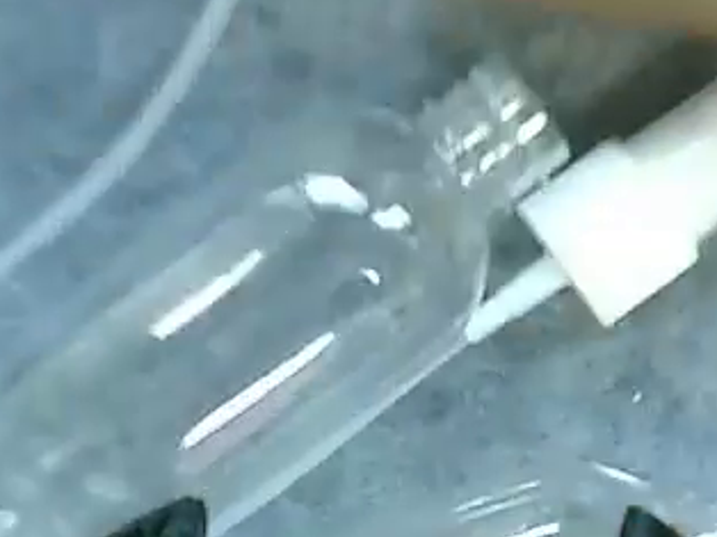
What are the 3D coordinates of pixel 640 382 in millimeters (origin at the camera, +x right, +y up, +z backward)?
(44, -18, -162)

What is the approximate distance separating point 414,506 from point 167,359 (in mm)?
50

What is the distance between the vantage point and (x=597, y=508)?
162mm

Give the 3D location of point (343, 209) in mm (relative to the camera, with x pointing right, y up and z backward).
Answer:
(-3, 10, -174)

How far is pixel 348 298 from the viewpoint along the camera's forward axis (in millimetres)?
173

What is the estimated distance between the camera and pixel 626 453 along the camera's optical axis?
6.36 inches

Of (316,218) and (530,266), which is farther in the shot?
(316,218)

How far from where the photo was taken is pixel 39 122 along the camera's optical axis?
0.188m

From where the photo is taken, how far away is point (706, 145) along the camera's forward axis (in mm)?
146

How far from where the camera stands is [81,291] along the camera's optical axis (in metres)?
0.185

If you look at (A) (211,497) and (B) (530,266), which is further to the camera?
(A) (211,497)

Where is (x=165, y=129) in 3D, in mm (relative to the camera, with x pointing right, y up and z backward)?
(-34, 24, -182)

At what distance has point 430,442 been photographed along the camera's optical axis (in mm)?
169

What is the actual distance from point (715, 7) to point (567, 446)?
6.8 centimetres

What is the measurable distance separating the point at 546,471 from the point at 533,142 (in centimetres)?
5.3

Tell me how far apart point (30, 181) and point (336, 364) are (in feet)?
0.219

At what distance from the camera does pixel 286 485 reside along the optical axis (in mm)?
174

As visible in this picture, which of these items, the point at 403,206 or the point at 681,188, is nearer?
the point at 681,188

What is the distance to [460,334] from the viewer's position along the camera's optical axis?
167 mm

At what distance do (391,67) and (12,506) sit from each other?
10.5 cm

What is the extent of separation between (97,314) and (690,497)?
105 millimetres
